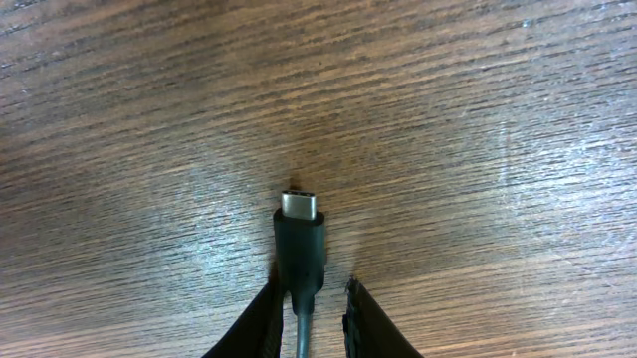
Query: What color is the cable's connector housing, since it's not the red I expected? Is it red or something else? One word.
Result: Black
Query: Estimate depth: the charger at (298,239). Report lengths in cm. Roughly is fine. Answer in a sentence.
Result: That's 8 cm.
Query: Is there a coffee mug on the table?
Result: No, there's no mug in view.
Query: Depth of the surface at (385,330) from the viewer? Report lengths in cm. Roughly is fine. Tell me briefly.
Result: 6 cm from the camera.
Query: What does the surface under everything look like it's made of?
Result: Wood, or a wood-look laminate
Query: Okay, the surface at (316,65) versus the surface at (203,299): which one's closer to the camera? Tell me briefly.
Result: The surface at (316,65).
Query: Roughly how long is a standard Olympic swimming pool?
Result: 50 meters
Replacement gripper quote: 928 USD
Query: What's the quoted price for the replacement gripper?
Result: 928 USD
